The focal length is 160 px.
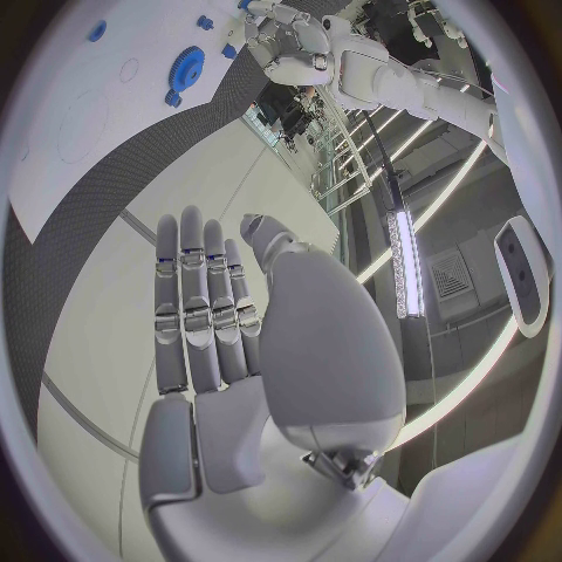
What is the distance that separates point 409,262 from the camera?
52.1cm

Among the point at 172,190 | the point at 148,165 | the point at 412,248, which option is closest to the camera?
the point at 148,165

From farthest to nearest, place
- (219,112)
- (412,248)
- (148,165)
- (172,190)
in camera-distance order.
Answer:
(172,190)
(412,248)
(219,112)
(148,165)

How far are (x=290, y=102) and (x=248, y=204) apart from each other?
123.2cm

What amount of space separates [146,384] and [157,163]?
1.26 m

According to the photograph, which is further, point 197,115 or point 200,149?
point 200,149

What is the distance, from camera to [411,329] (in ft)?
6.37

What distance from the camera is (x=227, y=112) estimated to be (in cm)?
42.1

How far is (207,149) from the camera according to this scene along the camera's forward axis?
97.5 cm

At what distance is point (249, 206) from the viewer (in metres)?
1.28

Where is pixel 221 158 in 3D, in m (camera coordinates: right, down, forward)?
(-0.431, -0.766, 1.060)

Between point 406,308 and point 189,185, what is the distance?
1356mm

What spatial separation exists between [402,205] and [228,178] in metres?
1.17

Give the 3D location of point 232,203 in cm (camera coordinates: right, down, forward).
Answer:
(-36.0, -50.3, 119.5)

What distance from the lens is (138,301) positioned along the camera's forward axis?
77.0 centimetres

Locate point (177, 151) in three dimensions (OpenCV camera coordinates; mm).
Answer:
(-263, -273, 317)

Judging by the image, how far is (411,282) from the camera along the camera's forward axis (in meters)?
0.51

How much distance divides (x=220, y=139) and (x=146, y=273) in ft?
3.12

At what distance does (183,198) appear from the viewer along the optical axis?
3.017 ft

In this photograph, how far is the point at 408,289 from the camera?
20.10 inches

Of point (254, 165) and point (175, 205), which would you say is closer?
point (175, 205)

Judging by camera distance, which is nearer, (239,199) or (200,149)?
(200,149)

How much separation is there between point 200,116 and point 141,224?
0.73 metres
